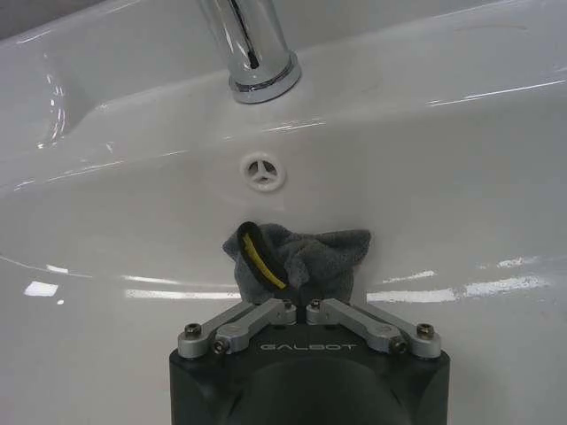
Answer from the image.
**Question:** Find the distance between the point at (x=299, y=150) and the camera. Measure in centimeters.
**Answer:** The camera is 20.2 cm from the point at (x=299, y=150).

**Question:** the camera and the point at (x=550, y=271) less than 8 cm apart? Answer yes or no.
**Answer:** no

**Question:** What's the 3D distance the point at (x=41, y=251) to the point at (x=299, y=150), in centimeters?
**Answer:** The distance is about 22.1 cm.

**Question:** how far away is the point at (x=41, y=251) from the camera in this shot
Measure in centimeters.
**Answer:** Approximately 27.2 cm.

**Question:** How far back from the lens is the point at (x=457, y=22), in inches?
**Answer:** Estimated at 8.3 in.

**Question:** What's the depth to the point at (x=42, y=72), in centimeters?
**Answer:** That's 29.3 cm.

